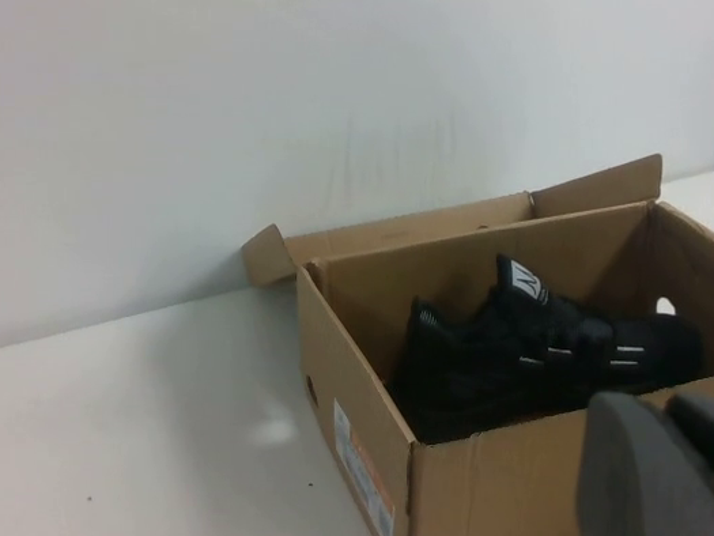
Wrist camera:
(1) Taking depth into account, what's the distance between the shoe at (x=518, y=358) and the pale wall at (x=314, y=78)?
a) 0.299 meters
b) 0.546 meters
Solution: a
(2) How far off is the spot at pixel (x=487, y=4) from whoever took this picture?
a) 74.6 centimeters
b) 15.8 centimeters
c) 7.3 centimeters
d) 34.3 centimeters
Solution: a
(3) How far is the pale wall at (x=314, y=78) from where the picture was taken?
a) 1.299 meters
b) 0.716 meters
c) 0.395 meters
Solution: b
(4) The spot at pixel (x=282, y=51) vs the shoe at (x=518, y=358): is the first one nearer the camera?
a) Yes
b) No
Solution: b
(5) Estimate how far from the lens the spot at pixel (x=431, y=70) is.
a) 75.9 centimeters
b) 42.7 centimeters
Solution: a
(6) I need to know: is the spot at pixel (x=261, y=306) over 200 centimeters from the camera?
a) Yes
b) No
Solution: b
